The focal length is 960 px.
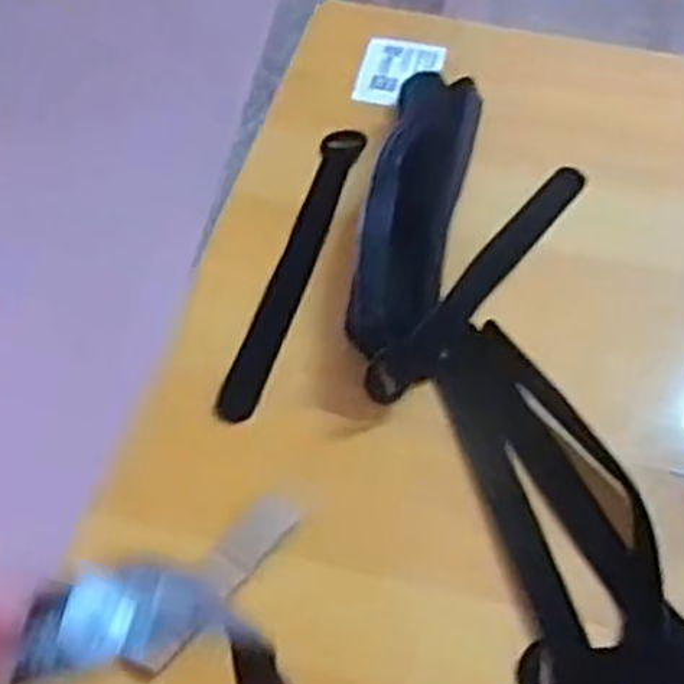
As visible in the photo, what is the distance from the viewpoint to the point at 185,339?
474mm

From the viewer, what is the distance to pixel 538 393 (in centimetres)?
45.5

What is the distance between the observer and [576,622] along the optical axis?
1.304ft

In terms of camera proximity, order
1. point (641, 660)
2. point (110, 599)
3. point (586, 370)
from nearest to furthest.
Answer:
point (110, 599) → point (641, 660) → point (586, 370)

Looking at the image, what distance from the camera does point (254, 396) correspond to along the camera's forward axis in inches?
18.45

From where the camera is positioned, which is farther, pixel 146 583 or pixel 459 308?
pixel 459 308

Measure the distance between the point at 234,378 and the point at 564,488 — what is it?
6.51 inches

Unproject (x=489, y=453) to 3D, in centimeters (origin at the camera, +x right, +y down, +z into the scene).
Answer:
(6.9, 5.3, 44.7)

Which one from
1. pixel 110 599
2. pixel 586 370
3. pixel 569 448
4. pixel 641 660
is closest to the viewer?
pixel 110 599

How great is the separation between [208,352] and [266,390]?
3.4 centimetres

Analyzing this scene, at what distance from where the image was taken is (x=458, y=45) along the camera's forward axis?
24.14 inches

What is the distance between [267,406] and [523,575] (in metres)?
0.143

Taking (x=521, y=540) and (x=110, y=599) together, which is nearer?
(x=110, y=599)

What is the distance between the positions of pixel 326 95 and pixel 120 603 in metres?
0.433

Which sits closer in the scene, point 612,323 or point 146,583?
point 146,583

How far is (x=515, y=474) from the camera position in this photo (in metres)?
0.441

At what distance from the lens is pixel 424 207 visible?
498mm

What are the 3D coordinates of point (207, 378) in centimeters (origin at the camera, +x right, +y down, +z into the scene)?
(-6.5, 1.8, 46.7)

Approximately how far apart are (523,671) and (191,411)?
19.0 cm

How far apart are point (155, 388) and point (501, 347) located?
16.7 centimetres

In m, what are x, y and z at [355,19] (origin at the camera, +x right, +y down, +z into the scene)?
(0.009, -0.209, 0.626)

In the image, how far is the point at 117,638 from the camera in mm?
193

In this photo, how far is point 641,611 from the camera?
39.5 centimetres
